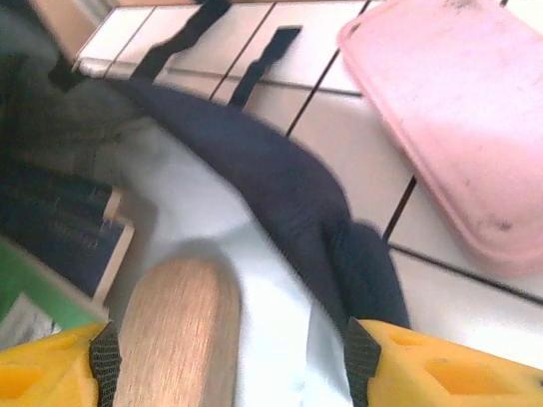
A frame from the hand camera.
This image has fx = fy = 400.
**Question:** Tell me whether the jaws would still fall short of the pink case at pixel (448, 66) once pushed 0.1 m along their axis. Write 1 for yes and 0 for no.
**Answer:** 1

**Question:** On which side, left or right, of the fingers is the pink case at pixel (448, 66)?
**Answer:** right

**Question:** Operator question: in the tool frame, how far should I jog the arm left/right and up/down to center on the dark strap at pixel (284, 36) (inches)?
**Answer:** 2.1 in to the right / 1.7 in up

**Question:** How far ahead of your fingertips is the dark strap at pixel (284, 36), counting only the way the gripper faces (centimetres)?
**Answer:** 31.7 cm

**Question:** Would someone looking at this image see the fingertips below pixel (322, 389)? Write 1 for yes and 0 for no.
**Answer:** 0

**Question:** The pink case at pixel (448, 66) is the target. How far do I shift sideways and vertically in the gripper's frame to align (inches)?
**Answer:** 5.1 in to the right / 1.5 in up

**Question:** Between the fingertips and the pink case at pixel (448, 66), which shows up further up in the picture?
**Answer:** the pink case at pixel (448, 66)

